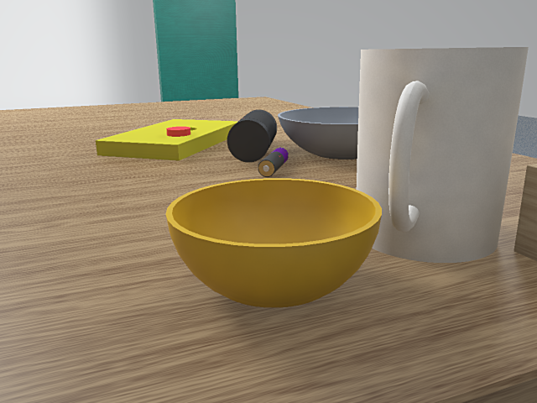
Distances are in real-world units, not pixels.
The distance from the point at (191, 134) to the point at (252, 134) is 12 centimeters.
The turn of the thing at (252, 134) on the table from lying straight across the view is 84 deg.
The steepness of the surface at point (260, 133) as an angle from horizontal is 89 deg.
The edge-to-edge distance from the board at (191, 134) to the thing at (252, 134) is 4 centimeters.
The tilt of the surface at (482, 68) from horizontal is 90 deg.
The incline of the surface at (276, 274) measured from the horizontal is 73 deg.
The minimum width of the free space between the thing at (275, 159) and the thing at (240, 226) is 18 centimeters.
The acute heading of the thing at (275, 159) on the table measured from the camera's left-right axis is 75 deg.
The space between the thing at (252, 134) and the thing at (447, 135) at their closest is 20 centimeters.
